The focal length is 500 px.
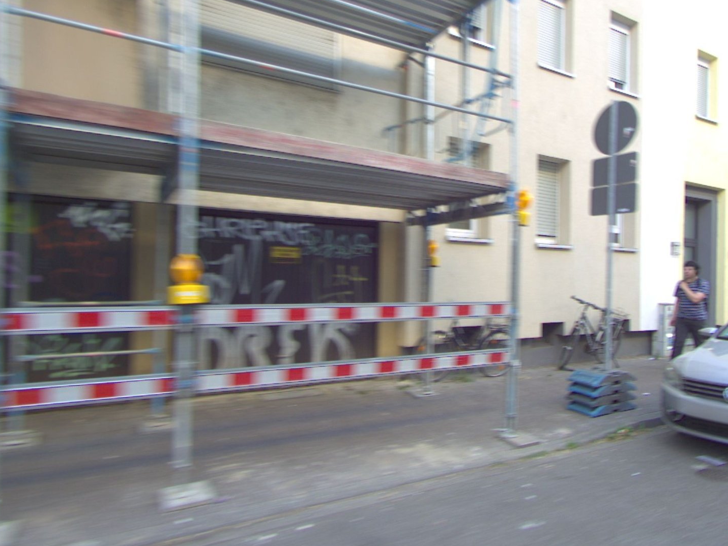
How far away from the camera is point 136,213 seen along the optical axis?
17.7 ft

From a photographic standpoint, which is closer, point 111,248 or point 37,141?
point 37,141

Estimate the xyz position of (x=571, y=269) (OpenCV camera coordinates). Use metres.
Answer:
(3.54, -0.05, 8.45)

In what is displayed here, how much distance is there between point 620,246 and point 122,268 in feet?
26.7

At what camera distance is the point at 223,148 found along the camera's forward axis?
3832mm

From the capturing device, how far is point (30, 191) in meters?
5.03

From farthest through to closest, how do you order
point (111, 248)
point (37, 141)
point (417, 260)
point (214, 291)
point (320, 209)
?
point (417, 260)
point (320, 209)
point (214, 291)
point (111, 248)
point (37, 141)

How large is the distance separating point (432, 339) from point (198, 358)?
3061 mm

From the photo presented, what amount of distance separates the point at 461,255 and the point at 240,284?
3.18 meters

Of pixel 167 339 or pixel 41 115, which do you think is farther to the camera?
pixel 167 339

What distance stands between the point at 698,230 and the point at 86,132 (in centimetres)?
1192

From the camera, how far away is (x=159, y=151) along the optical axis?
395cm

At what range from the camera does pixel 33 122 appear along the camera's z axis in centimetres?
330

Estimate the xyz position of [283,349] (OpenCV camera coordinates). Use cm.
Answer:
(-101, 92, 628)

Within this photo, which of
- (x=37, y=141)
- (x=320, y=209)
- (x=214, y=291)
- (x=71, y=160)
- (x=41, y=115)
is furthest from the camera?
(x=320, y=209)

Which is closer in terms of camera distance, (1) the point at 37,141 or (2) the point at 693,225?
(1) the point at 37,141

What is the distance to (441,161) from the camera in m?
7.09

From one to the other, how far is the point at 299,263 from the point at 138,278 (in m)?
1.89

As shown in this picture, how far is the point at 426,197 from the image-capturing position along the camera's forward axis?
19.8ft

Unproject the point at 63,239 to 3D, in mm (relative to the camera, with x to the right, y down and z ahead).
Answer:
(-3031, -322, 5174)

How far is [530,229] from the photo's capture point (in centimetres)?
794

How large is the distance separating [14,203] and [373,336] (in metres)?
4.23

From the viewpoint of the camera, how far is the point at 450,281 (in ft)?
23.7
